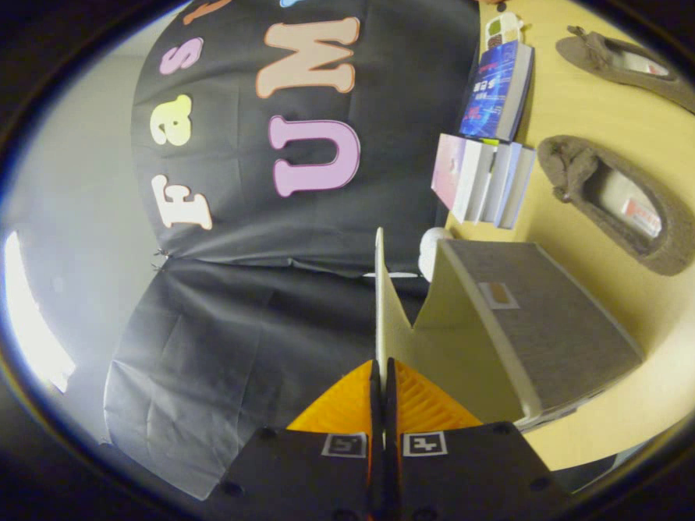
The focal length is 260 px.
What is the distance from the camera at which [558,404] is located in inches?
3.77

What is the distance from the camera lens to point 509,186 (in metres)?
0.342

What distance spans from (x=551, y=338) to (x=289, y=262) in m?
0.997

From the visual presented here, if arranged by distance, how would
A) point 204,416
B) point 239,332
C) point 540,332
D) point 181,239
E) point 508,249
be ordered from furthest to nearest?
point 181,239 → point 239,332 → point 204,416 → point 508,249 → point 540,332

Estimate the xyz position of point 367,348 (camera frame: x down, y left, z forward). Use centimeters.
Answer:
(30.6, -5.5, 73.6)

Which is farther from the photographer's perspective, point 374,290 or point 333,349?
point 374,290

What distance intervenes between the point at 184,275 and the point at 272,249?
1.472ft

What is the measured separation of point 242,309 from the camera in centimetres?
84.7

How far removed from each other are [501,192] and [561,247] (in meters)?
0.158

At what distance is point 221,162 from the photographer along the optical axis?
0.839 meters

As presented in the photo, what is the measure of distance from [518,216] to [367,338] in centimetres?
59.7

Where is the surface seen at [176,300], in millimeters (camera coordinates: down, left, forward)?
(178, 703, 860)

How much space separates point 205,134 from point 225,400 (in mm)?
1037

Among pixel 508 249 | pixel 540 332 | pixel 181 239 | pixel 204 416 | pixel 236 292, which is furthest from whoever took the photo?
pixel 181 239

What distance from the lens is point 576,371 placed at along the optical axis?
0.367 feet

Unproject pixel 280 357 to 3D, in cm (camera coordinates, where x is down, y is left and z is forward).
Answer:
(33.0, 21.1, 70.4)

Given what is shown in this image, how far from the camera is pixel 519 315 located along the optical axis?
0.178m

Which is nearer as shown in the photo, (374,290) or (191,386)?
(191,386)

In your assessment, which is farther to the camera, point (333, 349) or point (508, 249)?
point (333, 349)

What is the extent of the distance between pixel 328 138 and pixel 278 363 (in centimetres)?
82.4

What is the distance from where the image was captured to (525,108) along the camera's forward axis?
293mm

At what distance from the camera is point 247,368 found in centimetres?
66.3

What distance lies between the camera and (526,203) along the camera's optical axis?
342mm
